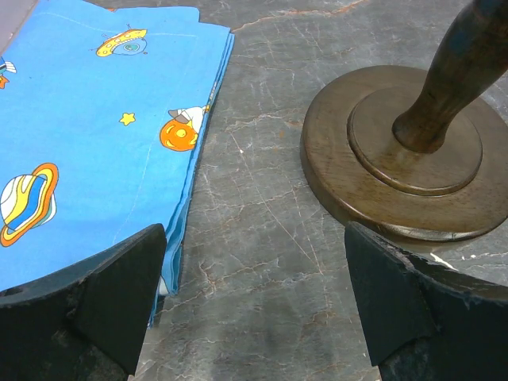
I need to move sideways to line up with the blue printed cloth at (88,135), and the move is 4.8 inches left.
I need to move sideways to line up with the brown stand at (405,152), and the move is 4.0 inches right.
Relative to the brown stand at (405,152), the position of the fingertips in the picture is lower.
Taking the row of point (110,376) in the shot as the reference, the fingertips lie above it.
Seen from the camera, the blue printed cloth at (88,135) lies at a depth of 8.9 inches.
